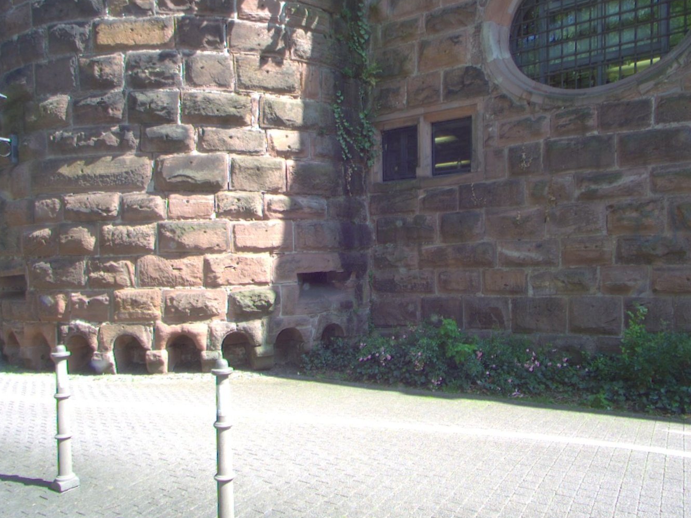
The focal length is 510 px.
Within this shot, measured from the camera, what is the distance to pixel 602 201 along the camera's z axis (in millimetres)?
6378

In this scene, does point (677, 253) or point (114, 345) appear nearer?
point (677, 253)

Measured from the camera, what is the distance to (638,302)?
6106 mm

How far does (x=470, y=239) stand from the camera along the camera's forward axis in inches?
287

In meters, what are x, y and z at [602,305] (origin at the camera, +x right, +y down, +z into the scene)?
(3.22, 0.56, 6.31)

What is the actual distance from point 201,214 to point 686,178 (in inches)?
234

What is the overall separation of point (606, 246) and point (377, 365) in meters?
3.22

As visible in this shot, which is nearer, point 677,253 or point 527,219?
point 677,253

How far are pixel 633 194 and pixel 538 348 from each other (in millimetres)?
2185

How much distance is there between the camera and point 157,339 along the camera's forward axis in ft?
22.3

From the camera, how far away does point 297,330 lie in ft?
24.2

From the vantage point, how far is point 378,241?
8086 mm

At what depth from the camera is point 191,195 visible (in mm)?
6878

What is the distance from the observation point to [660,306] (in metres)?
5.98

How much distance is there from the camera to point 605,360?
6168 mm

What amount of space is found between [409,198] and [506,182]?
1.46 meters

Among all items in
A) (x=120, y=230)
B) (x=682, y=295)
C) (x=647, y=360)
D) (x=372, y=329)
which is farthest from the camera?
(x=372, y=329)

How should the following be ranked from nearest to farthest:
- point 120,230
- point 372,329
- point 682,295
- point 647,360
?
1. point 647,360
2. point 682,295
3. point 120,230
4. point 372,329

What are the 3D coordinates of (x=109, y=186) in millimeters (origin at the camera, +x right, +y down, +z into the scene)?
(-3113, -914, 6915)

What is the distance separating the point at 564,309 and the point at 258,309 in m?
4.06

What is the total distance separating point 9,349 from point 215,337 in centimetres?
351

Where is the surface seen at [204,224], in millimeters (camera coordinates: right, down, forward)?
(-1857, -436, 6863)

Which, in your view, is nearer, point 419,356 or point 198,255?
point 419,356
